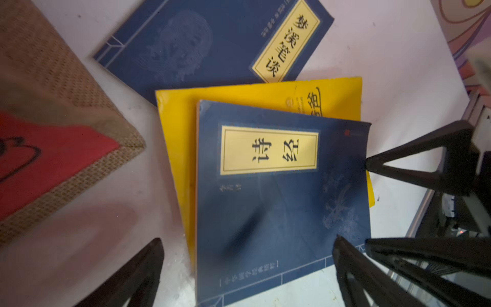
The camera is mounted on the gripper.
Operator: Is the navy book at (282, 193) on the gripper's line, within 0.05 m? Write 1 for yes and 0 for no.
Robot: 1
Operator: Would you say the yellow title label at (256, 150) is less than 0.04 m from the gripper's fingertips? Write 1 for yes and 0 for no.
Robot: 0
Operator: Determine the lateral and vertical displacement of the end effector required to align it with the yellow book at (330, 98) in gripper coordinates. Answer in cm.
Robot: 8.5 cm to the right; 5.4 cm up.
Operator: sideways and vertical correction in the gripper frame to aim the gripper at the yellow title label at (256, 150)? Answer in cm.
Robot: 0.8 cm to the right; 3.1 cm up.
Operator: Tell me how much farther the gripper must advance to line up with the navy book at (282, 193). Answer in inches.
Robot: ~1.9 in.
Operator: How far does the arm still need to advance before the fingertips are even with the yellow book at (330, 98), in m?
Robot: ~0.115 m.
